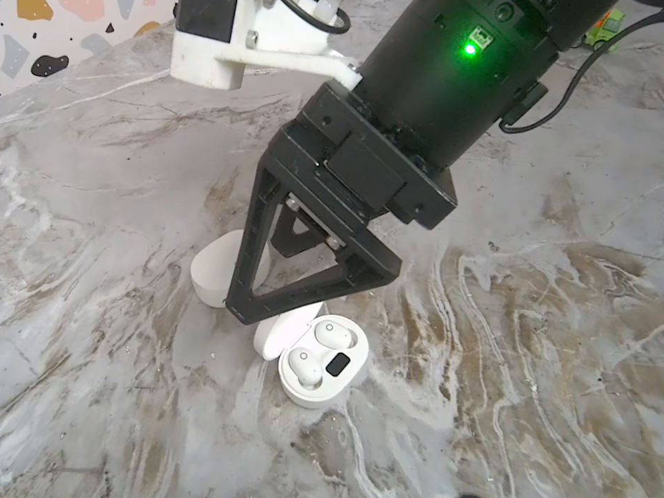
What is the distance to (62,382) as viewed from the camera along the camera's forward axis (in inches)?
10.85

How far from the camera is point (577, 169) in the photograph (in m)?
0.43

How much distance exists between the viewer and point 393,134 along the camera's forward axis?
20.2 centimetres

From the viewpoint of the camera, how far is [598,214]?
403 mm

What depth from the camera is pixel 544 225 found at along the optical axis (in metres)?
0.39

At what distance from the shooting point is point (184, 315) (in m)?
0.32

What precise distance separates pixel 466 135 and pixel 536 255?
0.19 metres

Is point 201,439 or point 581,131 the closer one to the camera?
point 201,439

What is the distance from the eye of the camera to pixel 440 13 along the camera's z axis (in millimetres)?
193

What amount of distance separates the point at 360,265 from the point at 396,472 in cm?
13.1

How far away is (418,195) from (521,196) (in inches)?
9.81

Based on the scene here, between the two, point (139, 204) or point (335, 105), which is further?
point (139, 204)

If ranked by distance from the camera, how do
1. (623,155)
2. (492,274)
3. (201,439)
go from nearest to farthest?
(201,439), (492,274), (623,155)

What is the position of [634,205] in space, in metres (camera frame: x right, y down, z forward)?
(0.208, -0.028, 0.410)

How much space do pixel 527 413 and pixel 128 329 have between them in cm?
24.8

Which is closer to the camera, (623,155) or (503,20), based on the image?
(503,20)

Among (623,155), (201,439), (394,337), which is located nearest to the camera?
(201,439)

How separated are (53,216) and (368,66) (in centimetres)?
30.5

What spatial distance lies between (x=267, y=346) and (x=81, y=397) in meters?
0.12

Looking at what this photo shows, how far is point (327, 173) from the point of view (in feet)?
0.62

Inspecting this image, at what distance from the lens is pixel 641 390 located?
1.028ft

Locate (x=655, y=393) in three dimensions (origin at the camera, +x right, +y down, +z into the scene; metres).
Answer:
(0.170, 0.075, 0.312)

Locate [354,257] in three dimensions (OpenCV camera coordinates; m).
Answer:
(0.007, 0.003, 0.194)
